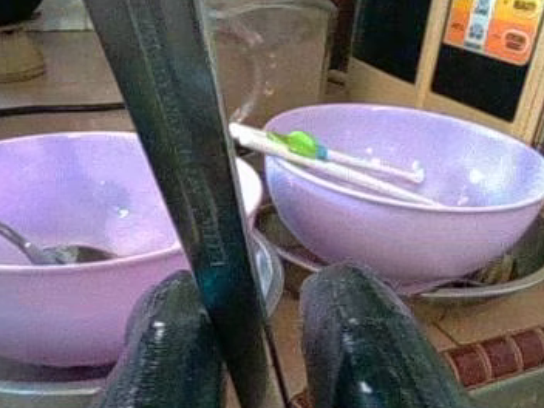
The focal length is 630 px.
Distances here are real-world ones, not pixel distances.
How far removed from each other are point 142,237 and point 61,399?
0.105 metres

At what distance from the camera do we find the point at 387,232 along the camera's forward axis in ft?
0.892

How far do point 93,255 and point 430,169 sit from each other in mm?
196

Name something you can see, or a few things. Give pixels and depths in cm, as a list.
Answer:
- flat metal handle (170,85): 6.6 cm

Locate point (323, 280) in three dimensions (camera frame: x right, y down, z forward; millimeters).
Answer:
(7, 11, 90)

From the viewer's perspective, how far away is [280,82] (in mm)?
445

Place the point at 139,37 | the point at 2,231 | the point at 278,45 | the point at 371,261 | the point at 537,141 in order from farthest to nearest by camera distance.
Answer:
the point at 278,45 → the point at 537,141 → the point at 371,261 → the point at 2,231 → the point at 139,37

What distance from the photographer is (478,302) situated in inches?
12.10

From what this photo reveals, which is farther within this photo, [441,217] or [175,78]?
[441,217]

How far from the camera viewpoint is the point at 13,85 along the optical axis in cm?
58.9

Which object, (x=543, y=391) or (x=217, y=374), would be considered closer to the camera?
(x=217, y=374)

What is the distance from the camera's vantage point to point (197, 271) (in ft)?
0.246

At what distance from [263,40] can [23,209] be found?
0.219 m

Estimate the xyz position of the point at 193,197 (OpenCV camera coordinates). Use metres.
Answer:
(-0.009, -0.001, 0.071)

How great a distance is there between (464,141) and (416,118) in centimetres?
3.2

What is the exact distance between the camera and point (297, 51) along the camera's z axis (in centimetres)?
44.1

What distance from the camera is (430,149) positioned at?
0.369m

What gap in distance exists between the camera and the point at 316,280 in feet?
0.302
